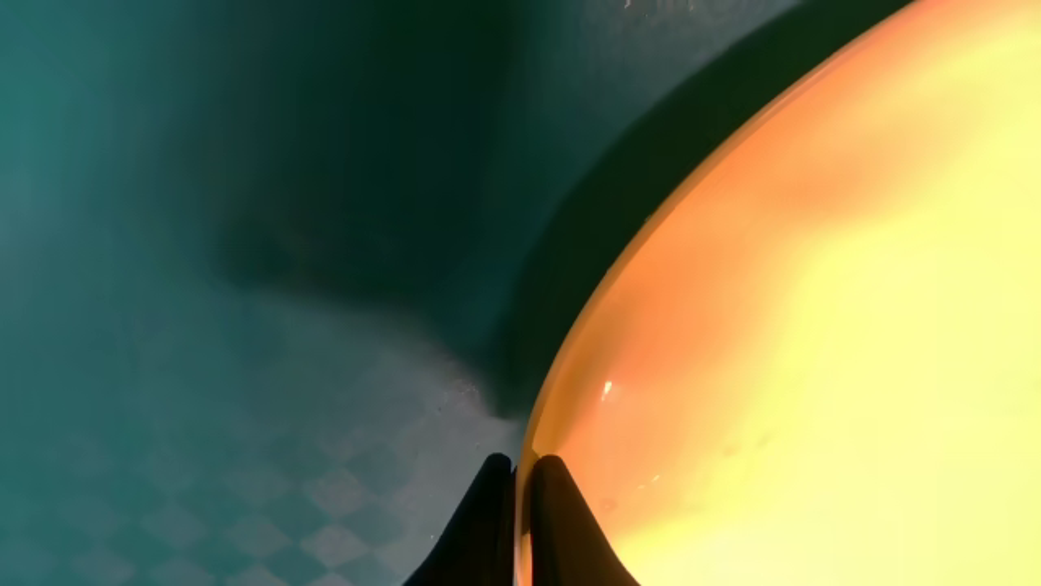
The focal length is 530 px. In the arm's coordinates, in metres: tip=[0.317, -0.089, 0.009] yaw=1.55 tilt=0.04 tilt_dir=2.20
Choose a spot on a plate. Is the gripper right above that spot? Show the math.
Plate: pixel (814, 326)
Spot straight below the gripper: (517, 428)
Gap right in the picture ≈ 0.064 m
Gap up in the picture ≈ 0.018 m
Picture right, in the arm's axes = (cos(yaw), sin(yaw)) = (cos(1.55), sin(1.55)) = (0.021, 1.000)
Picture up, in the arm's axes = (-sin(yaw), cos(yaw)) = (-1.000, 0.021)
Move = gap right × picture right + gap up × picture up = 0.064 × (0.021, 1.000) + 0.018 × (-1.000, 0.021) = (-0.017, 0.064) m
New position = tip + move = (0.317, -0.089) + (-0.017, 0.064) = (0.300, -0.025) m
Distance to move = √((-0.017)² + 0.064²) = 0.066 m
Lined up (within 0.02 m)? 0.066 ≥ 0.02, so no
